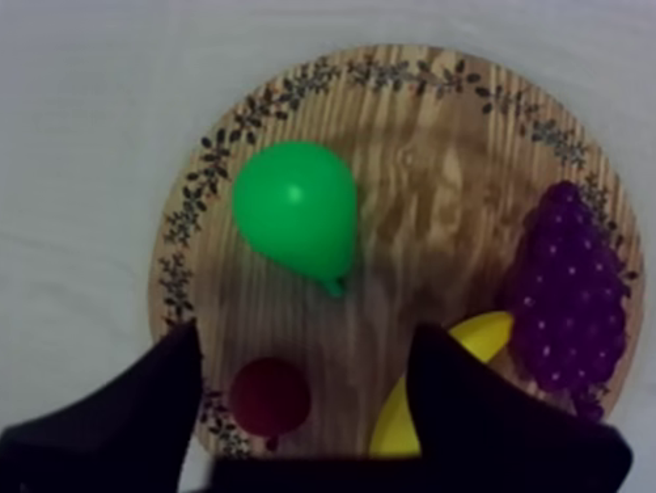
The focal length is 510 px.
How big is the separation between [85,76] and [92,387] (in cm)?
23.7

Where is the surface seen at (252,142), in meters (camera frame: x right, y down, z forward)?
(-0.048, -0.066, 0.316)

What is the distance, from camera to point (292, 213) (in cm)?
26.1

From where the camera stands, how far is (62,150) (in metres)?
0.339

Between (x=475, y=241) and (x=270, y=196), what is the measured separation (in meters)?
0.134

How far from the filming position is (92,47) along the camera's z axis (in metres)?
0.332

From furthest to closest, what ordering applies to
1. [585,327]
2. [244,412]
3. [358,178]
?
[358,178] > [244,412] > [585,327]

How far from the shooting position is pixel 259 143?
1.039ft

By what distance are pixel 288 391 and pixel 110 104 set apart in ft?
0.775

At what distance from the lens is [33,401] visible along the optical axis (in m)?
0.352

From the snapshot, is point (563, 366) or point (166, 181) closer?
point (563, 366)

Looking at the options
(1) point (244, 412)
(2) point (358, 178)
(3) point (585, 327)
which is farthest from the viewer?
(2) point (358, 178)

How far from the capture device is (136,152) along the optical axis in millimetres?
333

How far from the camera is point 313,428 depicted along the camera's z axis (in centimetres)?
32.4

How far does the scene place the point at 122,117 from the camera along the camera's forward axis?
0.333 m

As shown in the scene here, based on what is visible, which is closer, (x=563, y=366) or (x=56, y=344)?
(x=563, y=366)

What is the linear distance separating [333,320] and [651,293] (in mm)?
222

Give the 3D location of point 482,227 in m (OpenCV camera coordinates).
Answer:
(0.098, -0.012, 0.310)

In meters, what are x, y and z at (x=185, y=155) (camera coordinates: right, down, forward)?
(-0.096, -0.062, 0.330)

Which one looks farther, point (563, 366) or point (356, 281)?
point (356, 281)

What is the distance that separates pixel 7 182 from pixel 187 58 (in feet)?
0.589

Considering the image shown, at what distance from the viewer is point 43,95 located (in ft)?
1.109

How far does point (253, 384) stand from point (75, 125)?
0.230 meters
